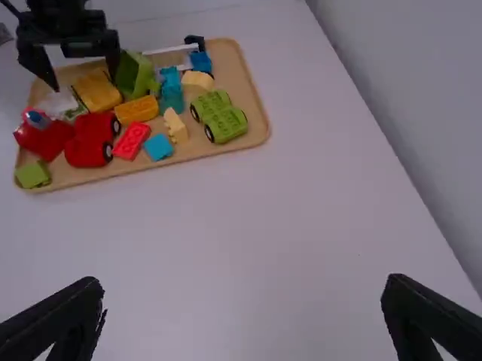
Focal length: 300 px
Along the gripper's pointing direction, the red car at (89, 150) lies ahead of the fingertips by 32.5 centimetres.
For alignment with the red car at (89, 150), the direction of travel is left.
